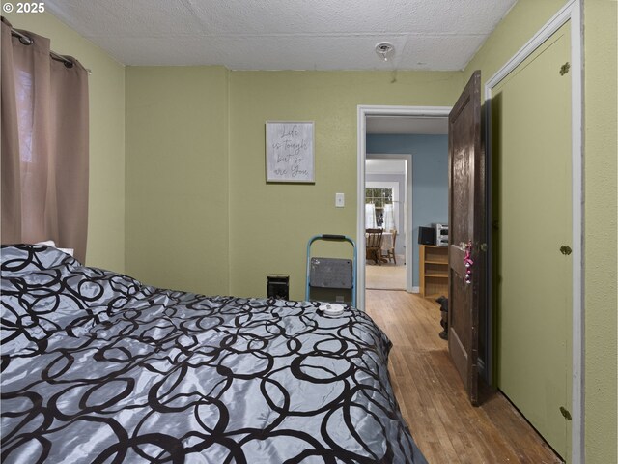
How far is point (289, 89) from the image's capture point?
2578 mm

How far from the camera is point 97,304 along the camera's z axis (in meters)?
1.28

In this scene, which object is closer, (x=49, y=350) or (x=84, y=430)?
(x=84, y=430)

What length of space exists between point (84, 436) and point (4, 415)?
0.22 metres

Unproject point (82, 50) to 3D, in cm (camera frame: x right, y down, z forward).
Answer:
(-153, -122, 210)

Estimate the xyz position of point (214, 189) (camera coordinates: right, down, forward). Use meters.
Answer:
(-0.77, -0.34, 2.54)

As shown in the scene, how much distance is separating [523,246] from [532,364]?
63cm

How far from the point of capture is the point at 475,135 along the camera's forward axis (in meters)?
1.80

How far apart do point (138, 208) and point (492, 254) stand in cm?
270

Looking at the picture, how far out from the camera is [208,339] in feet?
3.75

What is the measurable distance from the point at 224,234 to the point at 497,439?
2180 millimetres

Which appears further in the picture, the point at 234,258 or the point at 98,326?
the point at 234,258

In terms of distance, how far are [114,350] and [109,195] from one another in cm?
177

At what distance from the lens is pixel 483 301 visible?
2.12 metres

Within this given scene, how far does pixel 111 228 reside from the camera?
7.95ft

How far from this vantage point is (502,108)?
193 cm

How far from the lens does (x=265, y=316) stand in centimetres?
142

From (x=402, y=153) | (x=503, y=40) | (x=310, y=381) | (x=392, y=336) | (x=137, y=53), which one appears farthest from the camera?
(x=402, y=153)

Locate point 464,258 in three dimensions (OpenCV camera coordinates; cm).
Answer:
(96, 16, 191)

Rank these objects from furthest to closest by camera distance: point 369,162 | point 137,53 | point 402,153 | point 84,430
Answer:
1. point 369,162
2. point 402,153
3. point 137,53
4. point 84,430

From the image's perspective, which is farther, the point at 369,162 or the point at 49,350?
the point at 369,162

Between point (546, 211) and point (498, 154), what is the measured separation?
600mm

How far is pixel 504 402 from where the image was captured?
190 centimetres
